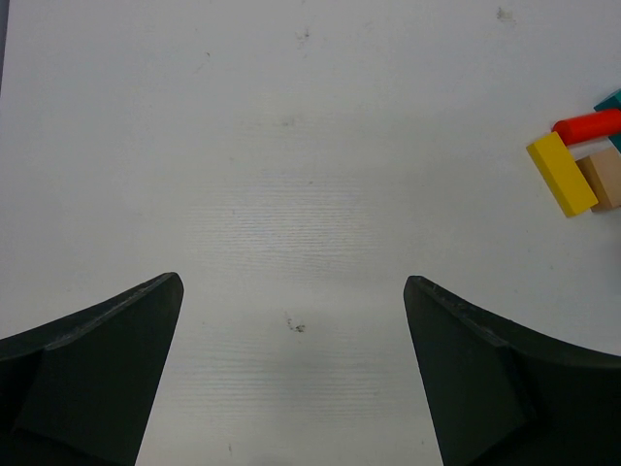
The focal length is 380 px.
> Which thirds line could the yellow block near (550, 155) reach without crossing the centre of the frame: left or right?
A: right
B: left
A
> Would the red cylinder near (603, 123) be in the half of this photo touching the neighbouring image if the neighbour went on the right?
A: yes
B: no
A
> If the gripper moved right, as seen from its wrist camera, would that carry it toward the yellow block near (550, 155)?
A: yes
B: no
A
